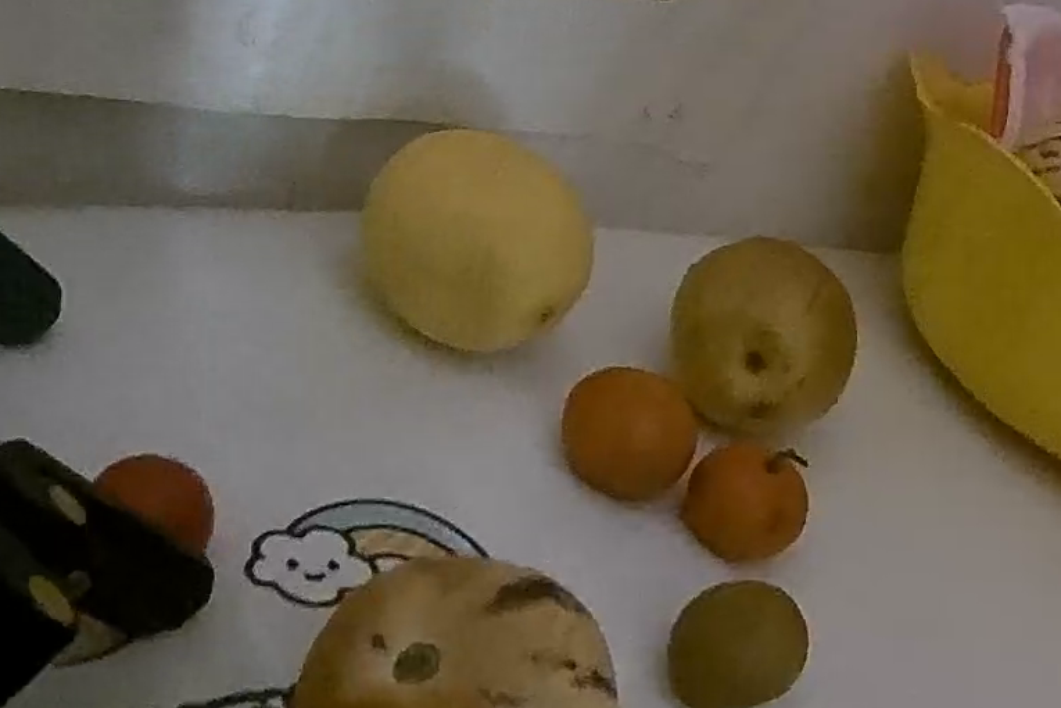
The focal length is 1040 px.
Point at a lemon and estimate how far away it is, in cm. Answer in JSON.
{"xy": [476, 235], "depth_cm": 24.3}
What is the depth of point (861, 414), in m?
0.328
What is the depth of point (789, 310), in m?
0.261
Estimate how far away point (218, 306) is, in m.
0.250
